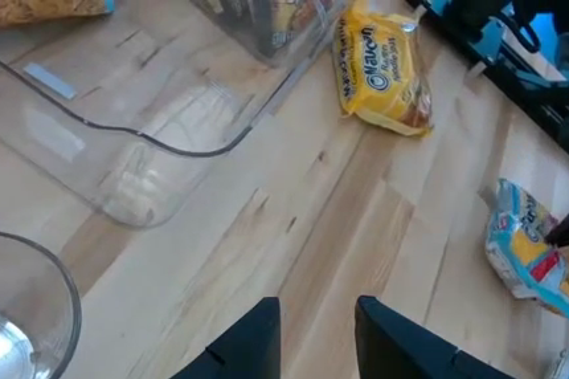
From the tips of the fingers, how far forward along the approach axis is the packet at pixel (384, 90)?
about 0.321 metres

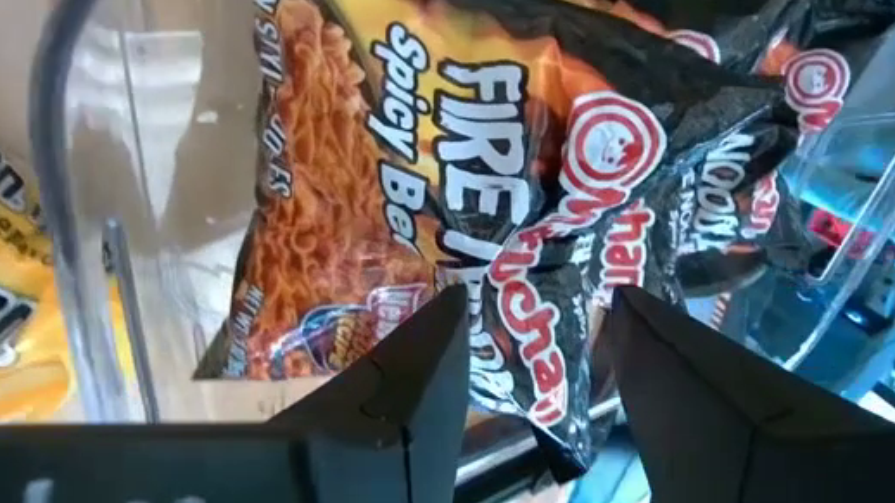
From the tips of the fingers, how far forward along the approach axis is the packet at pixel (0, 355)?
about 0.012 metres

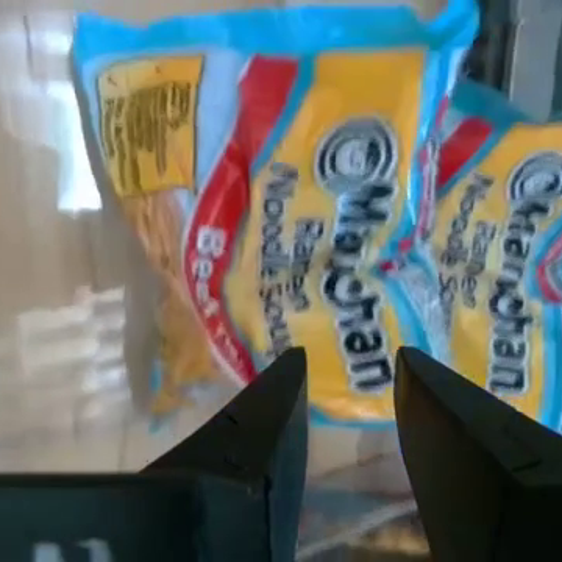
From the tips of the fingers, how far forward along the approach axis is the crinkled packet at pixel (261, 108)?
about 0.057 metres

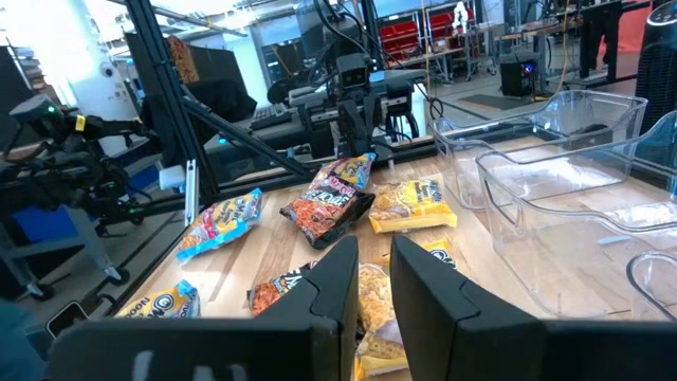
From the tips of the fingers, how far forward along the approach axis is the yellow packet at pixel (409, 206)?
about 0.340 metres

